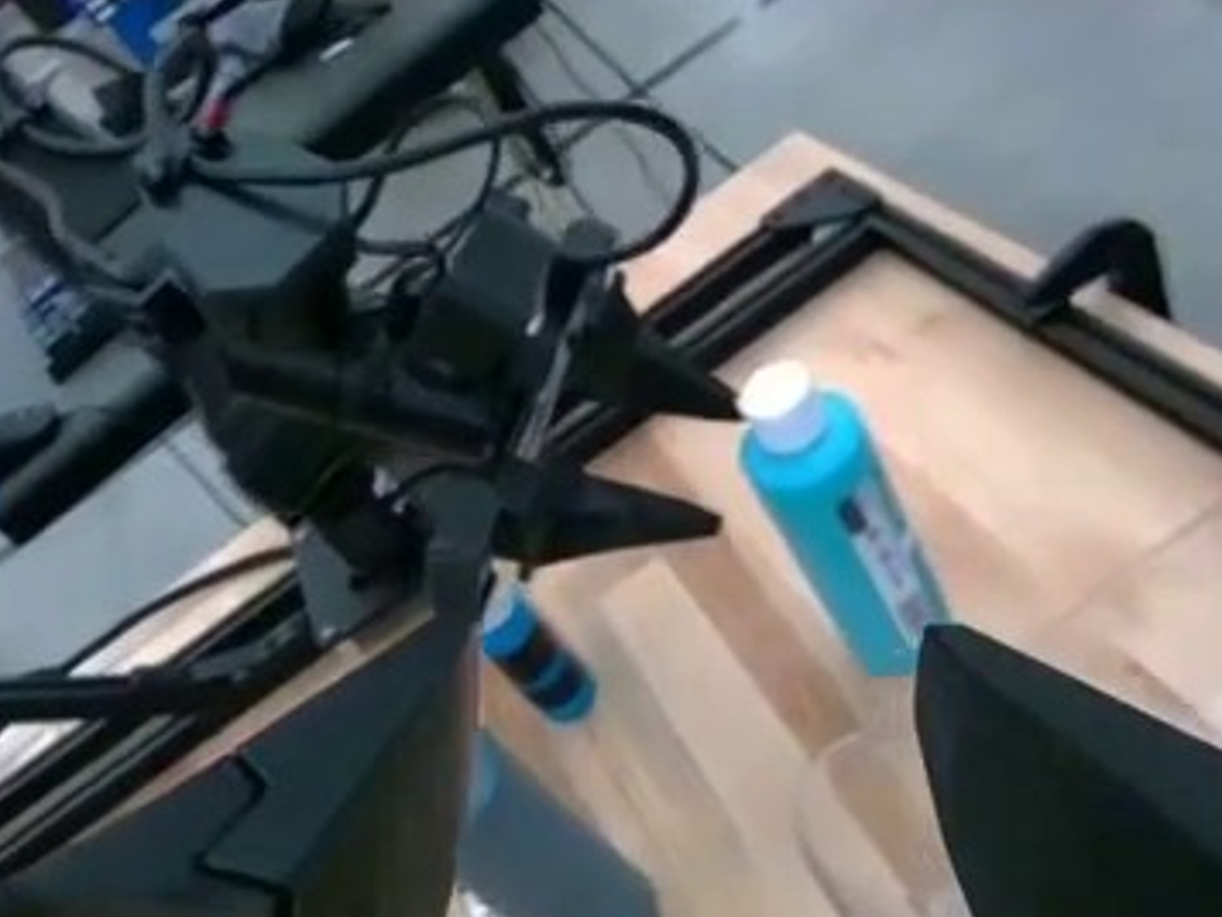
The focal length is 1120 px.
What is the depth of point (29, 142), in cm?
47.7
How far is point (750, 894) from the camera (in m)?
0.466
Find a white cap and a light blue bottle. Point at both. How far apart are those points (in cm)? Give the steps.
White cap: pixel (780, 403), depth ≈ 41.2 cm
Light blue bottle: pixel (811, 465), depth ≈ 41.6 cm
Difference in the image plane ≈ 2.6 cm
Depth difference = 41.6 - 41.2 = 0.4 cm
Straight-line distance = sqrt(difference in the image plane^2 + depth difference^2) = sqrt(2.6^2 + 0.4^2) = 2.6 cm
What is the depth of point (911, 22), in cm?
262.7
